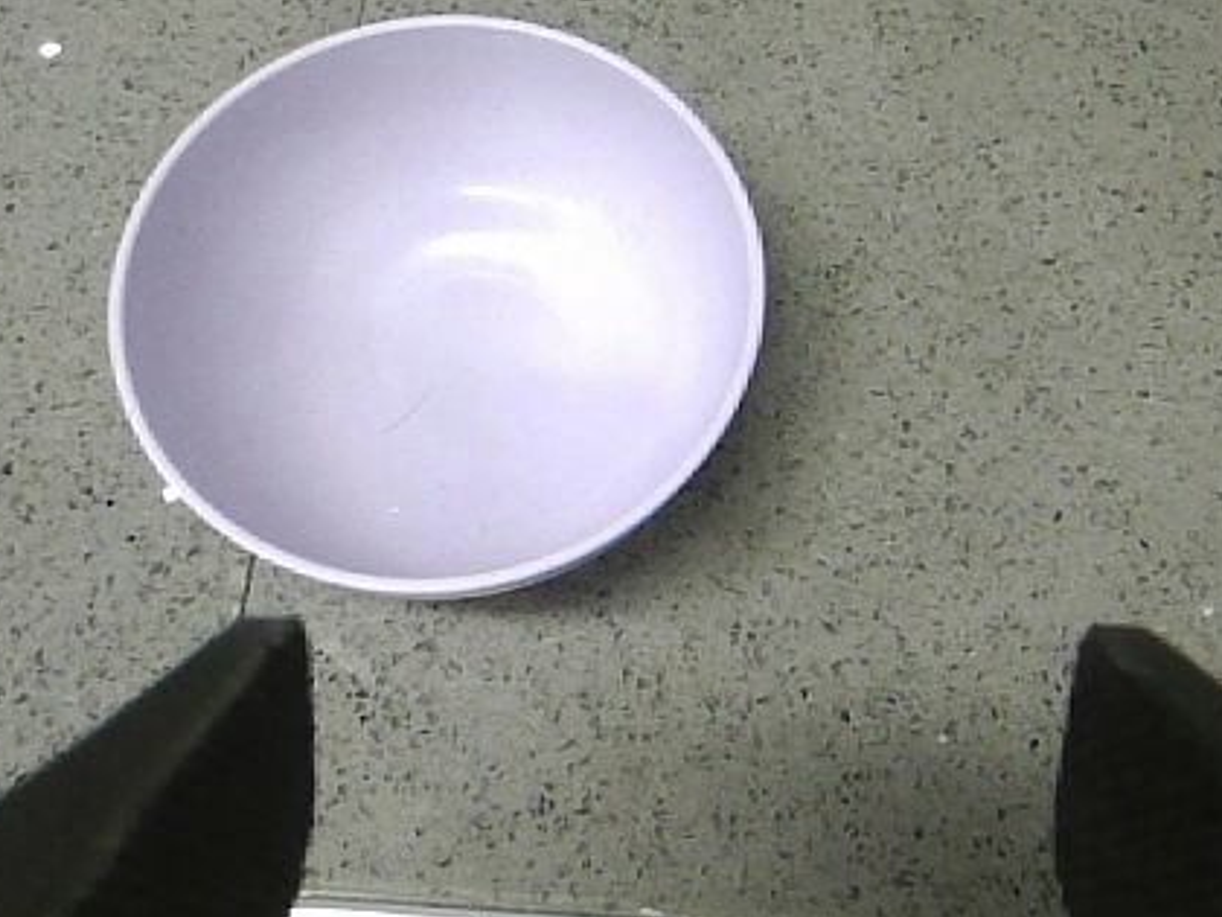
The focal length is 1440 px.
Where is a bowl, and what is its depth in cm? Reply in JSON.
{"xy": [440, 298], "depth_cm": 34.8}
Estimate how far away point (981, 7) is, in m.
0.41
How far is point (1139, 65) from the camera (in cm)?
39.8
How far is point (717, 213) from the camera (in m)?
0.31
